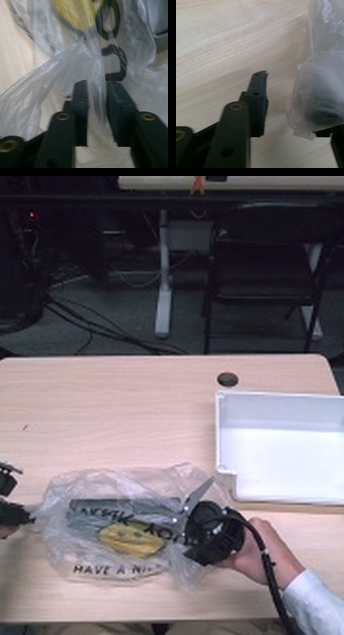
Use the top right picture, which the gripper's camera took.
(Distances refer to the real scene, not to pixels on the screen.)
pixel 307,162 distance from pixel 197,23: 15.1 cm.
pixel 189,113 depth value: 12.8 cm.
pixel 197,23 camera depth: 13.2 cm.
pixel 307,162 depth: 12.8 cm.
